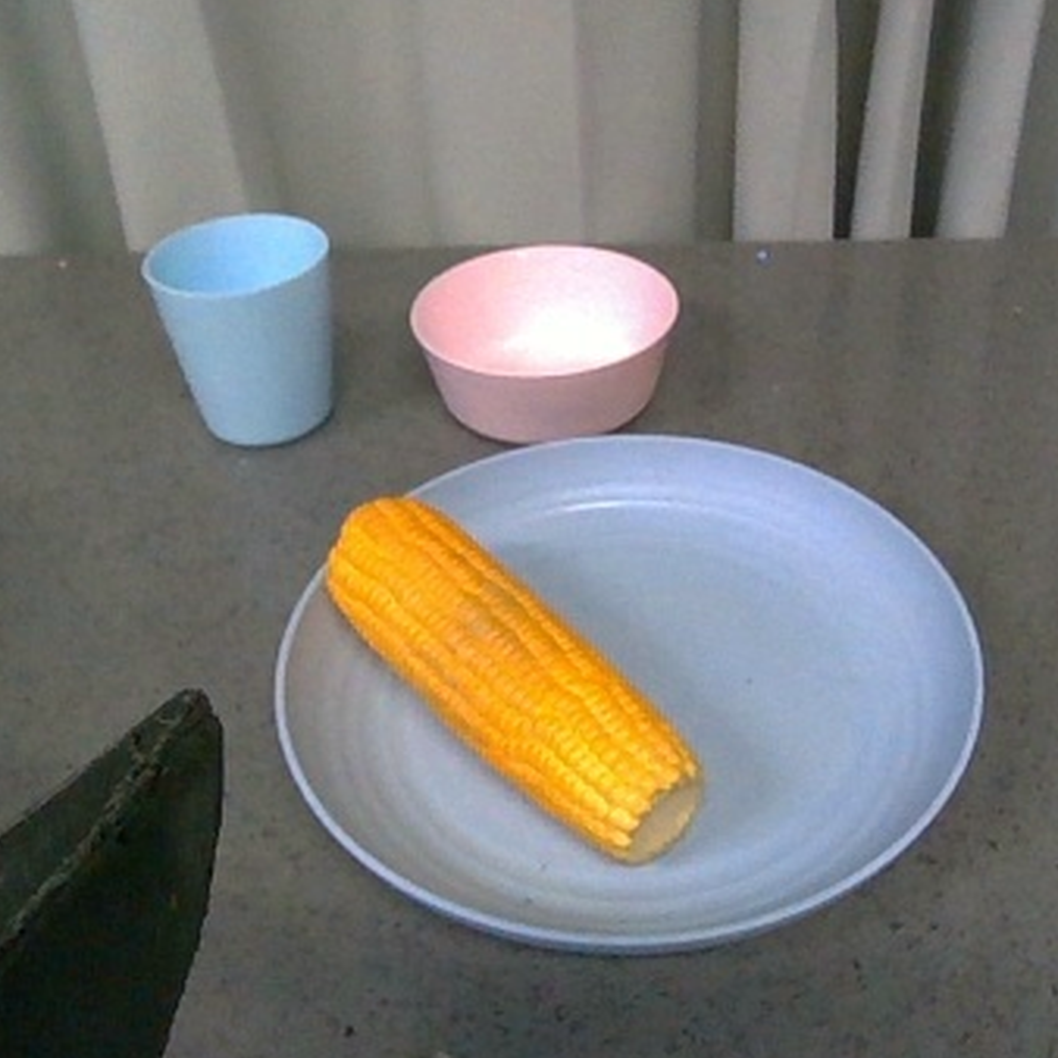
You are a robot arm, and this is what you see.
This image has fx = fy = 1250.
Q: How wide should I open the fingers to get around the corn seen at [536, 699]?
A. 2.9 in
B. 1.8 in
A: B
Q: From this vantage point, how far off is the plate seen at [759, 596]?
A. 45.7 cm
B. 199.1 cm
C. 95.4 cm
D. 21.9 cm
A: A
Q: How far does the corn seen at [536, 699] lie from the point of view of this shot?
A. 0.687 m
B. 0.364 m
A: B
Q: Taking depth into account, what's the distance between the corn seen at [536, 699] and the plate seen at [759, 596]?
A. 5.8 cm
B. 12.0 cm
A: B
